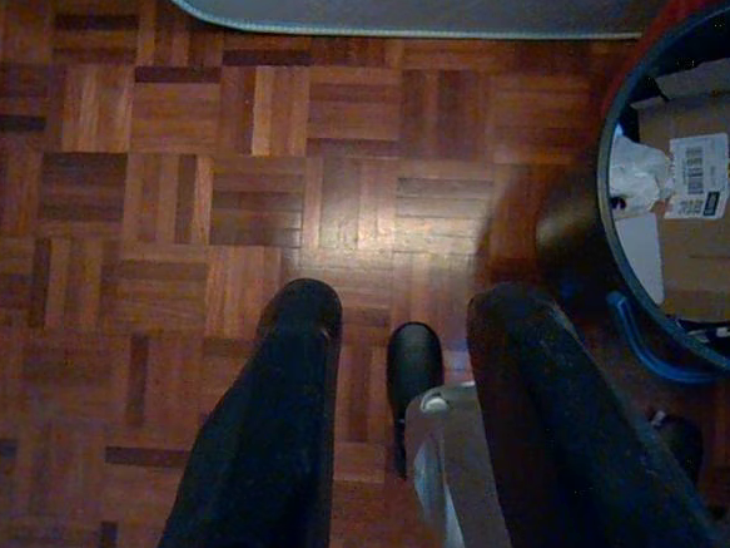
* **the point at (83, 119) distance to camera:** 66.9cm.
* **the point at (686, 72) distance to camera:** 39.4cm.
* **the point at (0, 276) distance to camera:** 67.0cm.
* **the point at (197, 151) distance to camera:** 65.9cm.
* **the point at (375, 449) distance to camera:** 63.5cm.
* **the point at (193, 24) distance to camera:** 66.1cm.
